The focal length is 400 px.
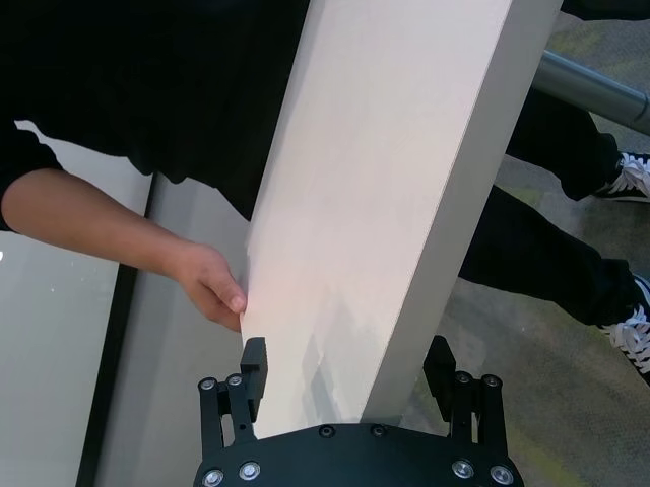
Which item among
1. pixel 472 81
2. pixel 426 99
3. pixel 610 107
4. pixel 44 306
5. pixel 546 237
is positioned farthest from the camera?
pixel 44 306

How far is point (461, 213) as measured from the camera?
0.116 metres

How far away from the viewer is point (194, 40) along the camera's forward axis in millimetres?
437

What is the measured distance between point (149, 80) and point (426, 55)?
402mm

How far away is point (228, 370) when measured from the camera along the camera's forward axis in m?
1.400

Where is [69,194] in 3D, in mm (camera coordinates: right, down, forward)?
(-272, -58, 429)

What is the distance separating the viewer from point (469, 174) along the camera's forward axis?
112mm

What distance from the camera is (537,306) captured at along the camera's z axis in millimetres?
1010

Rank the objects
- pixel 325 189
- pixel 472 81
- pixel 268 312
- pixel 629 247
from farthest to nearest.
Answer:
1. pixel 629 247
2. pixel 268 312
3. pixel 325 189
4. pixel 472 81

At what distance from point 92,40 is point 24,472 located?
1.464 meters

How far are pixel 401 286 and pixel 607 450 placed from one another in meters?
0.947

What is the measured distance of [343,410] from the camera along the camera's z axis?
143mm

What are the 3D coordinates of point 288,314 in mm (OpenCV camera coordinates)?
(-19, 40, 238)

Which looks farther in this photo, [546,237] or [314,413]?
[546,237]

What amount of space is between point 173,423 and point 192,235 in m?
0.678

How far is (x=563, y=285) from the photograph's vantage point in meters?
0.687

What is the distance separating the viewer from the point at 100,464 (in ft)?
4.411

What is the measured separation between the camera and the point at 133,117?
46.7 cm

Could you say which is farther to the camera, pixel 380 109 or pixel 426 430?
pixel 426 430

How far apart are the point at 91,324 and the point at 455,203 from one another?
4.452 ft

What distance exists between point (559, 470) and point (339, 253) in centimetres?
99.2

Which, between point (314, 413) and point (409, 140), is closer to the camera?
point (409, 140)

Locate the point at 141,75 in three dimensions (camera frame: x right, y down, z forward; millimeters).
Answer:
(-199, -192, 440)
